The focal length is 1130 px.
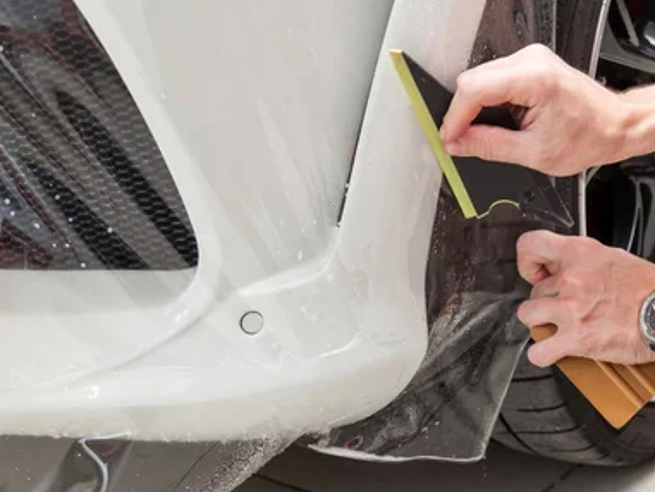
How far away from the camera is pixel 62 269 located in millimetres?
912

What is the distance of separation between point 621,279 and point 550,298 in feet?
0.25

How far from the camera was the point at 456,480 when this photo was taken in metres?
1.47

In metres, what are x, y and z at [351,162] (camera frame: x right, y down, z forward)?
(0.02, -0.07, 0.90)

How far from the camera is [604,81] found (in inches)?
52.3

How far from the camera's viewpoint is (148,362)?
0.88 meters

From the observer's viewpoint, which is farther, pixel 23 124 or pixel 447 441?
pixel 447 441

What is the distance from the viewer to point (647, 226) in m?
1.39

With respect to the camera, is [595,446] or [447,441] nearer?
[447,441]

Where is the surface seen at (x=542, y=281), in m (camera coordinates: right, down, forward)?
(0.21, 0.03, 1.10)

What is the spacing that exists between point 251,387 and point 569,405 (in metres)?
0.47

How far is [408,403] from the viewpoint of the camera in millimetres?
1034

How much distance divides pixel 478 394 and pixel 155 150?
16.5 inches

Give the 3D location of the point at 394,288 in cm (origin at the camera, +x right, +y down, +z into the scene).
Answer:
(5, 3, 92)

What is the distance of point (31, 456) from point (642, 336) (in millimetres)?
566

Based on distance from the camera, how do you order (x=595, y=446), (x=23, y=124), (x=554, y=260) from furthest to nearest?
(x=595, y=446)
(x=554, y=260)
(x=23, y=124)

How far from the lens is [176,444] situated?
0.93 metres

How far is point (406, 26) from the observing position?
0.86m

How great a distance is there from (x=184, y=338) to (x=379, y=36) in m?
0.28

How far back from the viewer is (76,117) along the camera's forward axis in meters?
0.87

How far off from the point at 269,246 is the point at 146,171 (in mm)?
116

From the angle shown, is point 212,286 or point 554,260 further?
point 554,260

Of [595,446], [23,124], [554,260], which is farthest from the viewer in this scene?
[595,446]
